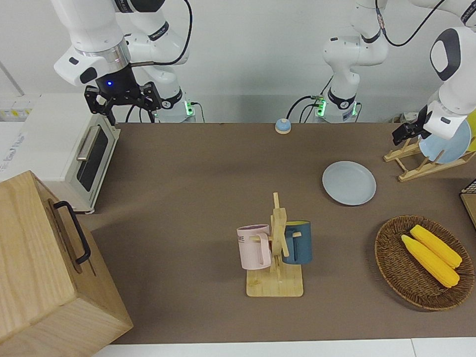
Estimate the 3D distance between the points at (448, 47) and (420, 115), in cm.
18.3
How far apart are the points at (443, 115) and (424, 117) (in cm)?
6.7
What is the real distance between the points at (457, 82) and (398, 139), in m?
0.217
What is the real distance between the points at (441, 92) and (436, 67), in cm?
5.7
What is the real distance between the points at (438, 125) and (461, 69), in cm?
12.4
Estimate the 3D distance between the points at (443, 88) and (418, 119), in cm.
11.3
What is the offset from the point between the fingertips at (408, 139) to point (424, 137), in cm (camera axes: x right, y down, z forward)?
4.4, -0.6, -0.2
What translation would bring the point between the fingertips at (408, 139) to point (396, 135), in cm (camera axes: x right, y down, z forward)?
-6.2, -0.5, -5.9
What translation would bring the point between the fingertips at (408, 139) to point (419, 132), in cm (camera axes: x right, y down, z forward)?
-1.4, -0.7, -8.7
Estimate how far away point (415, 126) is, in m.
0.802
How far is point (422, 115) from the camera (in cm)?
76.9
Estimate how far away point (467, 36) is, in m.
0.622
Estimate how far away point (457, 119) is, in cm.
69.2
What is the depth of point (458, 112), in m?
0.678
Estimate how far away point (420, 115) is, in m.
0.775
